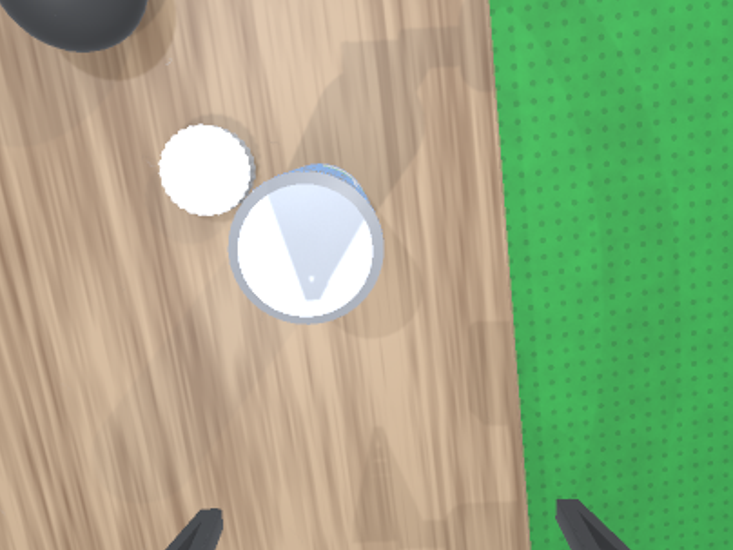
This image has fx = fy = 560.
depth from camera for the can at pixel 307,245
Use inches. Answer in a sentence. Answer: The camera depth at the can at pixel 307,245 is 7.4 in.
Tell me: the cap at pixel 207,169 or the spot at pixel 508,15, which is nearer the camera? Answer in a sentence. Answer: Out of the cap at pixel 207,169 and the spot at pixel 508,15, closest to the camera is the cap at pixel 207,169.
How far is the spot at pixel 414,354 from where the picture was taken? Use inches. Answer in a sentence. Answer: The distance between the lens and the spot at pixel 414,354 is 13.3 in.
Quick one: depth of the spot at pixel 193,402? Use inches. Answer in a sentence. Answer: The camera is separated from the spot at pixel 193,402 by 13.4 in.
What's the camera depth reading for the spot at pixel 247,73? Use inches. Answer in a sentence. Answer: From the look of it, the spot at pixel 247,73 is 11.8 in from the camera.
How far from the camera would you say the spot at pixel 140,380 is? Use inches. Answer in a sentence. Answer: The distance between the lens and the spot at pixel 140,380 is 13.2 in.
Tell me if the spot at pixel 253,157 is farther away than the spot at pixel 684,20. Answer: no
